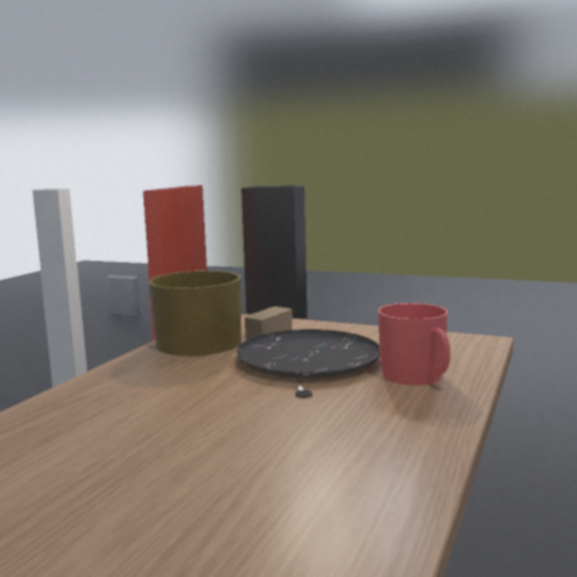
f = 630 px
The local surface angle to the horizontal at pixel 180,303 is 89 degrees.
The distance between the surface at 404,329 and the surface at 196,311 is 35.0 centimetres.
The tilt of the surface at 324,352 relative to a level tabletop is 0 degrees.
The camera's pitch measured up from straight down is 78 degrees.
